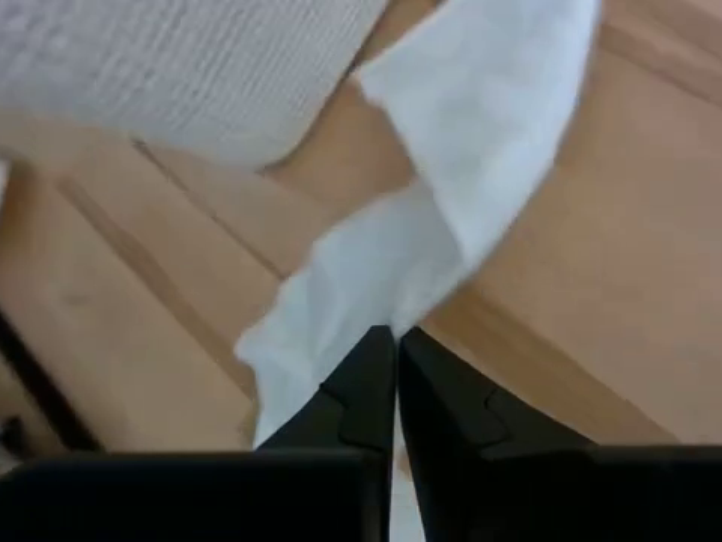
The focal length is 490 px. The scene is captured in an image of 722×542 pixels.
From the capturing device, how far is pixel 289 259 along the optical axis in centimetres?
17.8

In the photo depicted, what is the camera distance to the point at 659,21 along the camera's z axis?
5.33 inches

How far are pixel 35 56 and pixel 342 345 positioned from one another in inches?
4.39

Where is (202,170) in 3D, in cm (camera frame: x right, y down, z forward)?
(-6.4, -4.0, 19.7)

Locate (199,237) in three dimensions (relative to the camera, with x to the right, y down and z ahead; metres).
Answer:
(-0.065, -0.014, 0.196)

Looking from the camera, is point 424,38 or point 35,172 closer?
point 424,38

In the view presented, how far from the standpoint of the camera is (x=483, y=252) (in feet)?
0.489

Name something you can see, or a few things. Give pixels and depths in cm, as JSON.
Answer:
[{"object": "counter", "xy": [662, 271], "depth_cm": 13.1}, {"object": "white cloth", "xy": [423, 226], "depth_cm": 15.5}]

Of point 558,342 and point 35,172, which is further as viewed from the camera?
point 35,172

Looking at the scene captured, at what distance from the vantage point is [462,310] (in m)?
0.152

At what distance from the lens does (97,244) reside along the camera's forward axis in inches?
8.62

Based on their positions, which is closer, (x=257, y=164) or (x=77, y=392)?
(x=257, y=164)

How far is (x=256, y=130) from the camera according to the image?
0.499 feet

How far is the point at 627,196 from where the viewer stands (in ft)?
0.446

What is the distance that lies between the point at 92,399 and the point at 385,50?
18.9 centimetres

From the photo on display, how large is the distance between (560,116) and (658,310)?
0.196 ft

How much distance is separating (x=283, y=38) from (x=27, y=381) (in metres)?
0.206

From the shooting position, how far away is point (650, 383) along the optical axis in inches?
5.15
